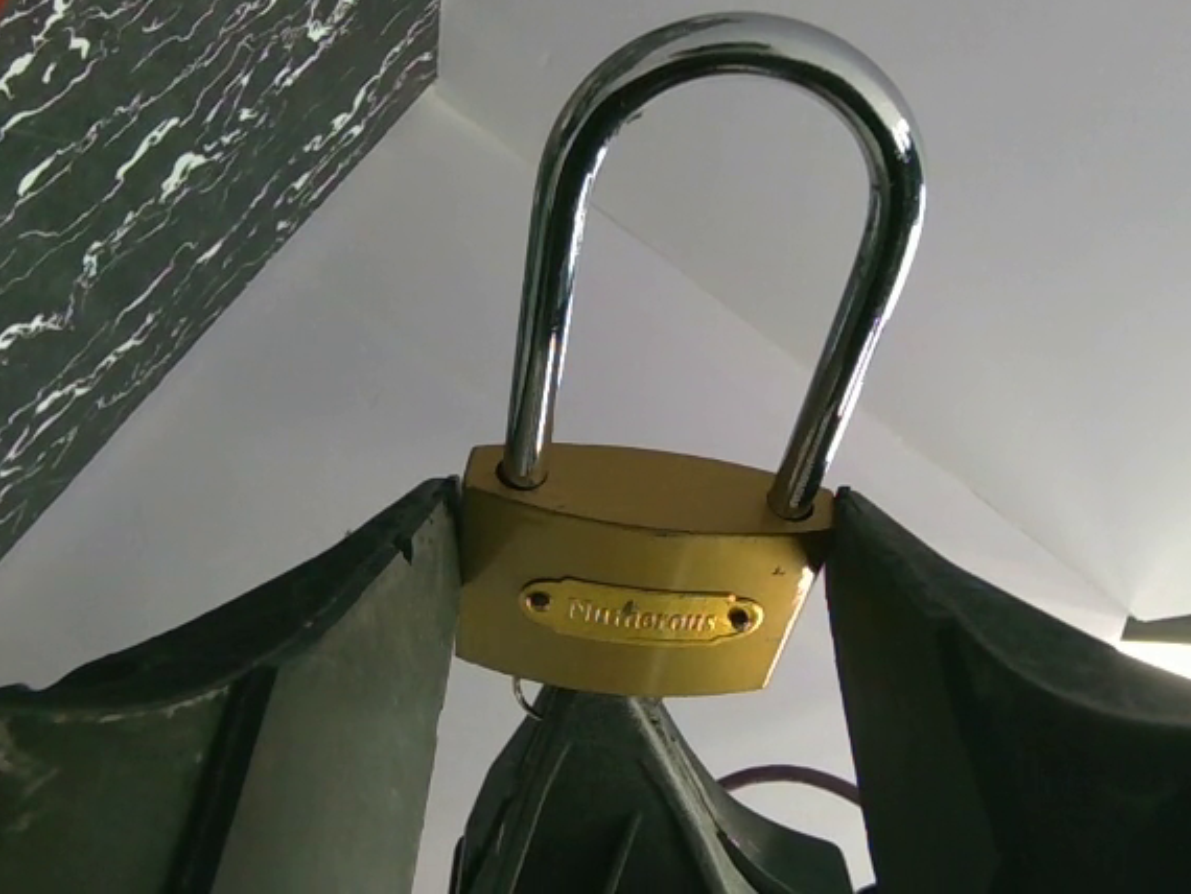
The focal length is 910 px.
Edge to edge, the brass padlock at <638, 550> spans 5 cm.
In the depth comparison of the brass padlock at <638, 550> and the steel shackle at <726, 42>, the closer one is the steel shackle.
